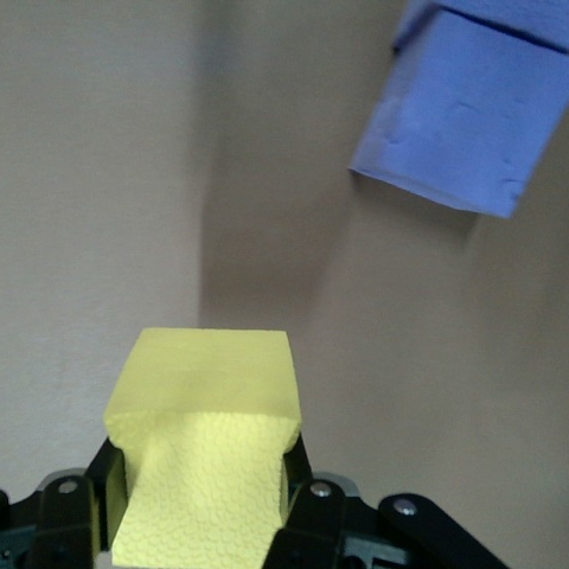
Input: What direction should the gripper shift laterally to get closer to the purple block @ x=474, y=100?
Output: Right.
Input: On screen, is the yellow block @ x=203, y=417 positioned down or up compared with the purple block @ x=474, y=100?
Output: Down.
Input: Moving the purple block @ x=474, y=100 toward the yellow block @ x=203, y=417: is that a move to the left or to the right in this view?
Output: Left.
